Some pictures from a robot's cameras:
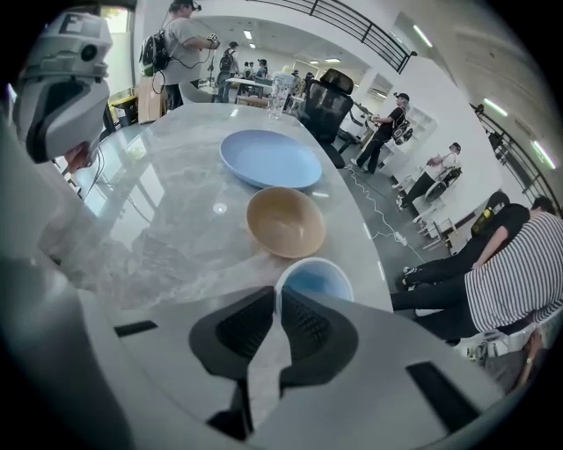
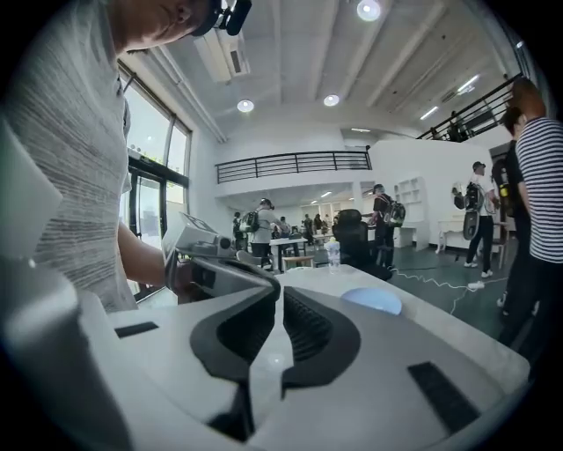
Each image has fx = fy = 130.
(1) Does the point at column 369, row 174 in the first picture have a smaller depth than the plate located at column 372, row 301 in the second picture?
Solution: no
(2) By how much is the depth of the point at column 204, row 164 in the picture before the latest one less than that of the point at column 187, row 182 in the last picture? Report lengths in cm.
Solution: 301.3
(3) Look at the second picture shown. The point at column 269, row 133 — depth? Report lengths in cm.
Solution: 436.6
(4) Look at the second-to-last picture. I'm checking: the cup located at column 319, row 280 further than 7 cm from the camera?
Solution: yes
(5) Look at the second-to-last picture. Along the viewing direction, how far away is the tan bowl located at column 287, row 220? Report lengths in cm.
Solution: 23.4
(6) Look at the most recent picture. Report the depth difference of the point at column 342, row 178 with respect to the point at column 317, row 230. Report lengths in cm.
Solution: -68.8
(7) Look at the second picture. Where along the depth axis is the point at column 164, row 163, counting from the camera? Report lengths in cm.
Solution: 246.0
